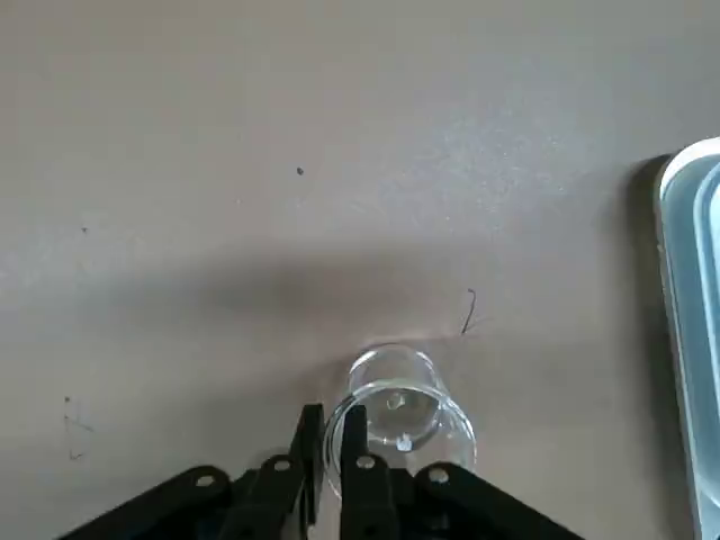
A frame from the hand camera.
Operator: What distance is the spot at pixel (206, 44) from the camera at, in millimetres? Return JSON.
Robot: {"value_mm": 188}
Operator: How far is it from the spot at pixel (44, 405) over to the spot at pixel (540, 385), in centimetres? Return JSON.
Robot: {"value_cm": 23.2}
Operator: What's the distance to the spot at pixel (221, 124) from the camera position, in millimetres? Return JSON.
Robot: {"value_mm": 191}
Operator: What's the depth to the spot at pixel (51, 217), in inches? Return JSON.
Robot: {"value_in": 7.8}
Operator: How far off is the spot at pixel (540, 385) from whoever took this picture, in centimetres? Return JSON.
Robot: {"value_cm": 19.5}
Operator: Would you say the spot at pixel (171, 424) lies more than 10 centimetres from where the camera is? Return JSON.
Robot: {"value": true}
